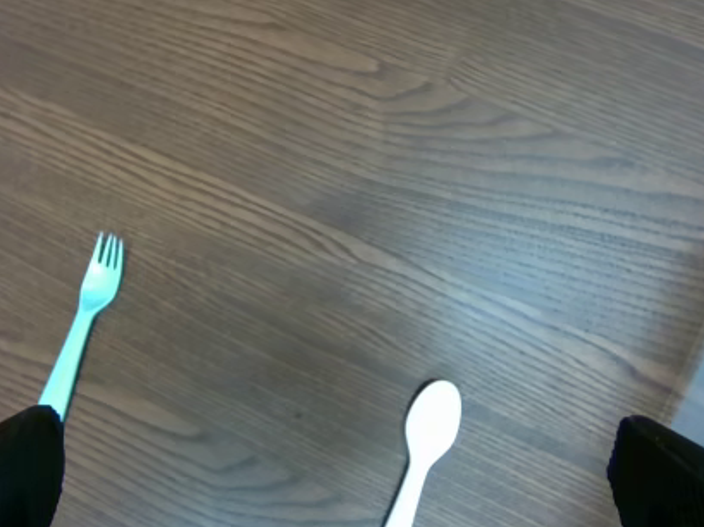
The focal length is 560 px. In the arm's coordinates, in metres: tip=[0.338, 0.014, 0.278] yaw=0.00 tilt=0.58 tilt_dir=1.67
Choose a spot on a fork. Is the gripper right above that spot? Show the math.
Fork: at (105, 267)
Spot straight below the gripper: (367, 338)
Offset right in the picture ~ -0.182 m
Offset up in the picture ~ 0.046 m
Picture right, in the arm's axes = (cos(yaw), sin(yaw)) = (cos(0.00), sin(0.00)) = (1.000, 0.000)
Picture up, in the arm's axes = (-sin(yaw), cos(yaw)) = (0.000, 1.000)
Move = offset right * picture right + offset up * picture up = -0.182 * (1.000, 0.000) + 0.046 * (0.000, 1.000) = (-0.182, 0.046) m
Goal = tip + move = (0.338, 0.014) + (-0.182, 0.046) = (0.156, 0.060) m
Distance to move = sqrt((-0.182)**2 + 0.046**2) = 0.188 m
Lined up (within 0.02 m)? 0.188 >= 0.02, so no
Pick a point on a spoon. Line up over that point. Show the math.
Spoon: at (434, 415)
Spot straight below the gripper: (367, 338)
Offset right in the picture ~ 0.044 m
Offset up in the picture ~ -0.049 m
Picture right, in the arm's axes = (cos(yaw), sin(yaw)) = (cos(0.00), sin(0.00)) = (1.000, 0.000)
Picture up, in the arm's axes = (-sin(yaw), cos(yaw)) = (0.000, 1.000)
Move = offset right * picture right + offset up * picture up = 0.044 * (1.000, 0.000) + (-0.049) * (0.000, 1.000) = (0.044, -0.049) m
Goal = tip + move = (0.338, 0.014) + (0.044, -0.049) = (0.382, -0.035) m
Distance to move = sqrt(0.044**2 + (-0.049)**2) = 0.066 m
Lined up to begin with (within 0.02 m)? 0.066 >= 0.02, so no
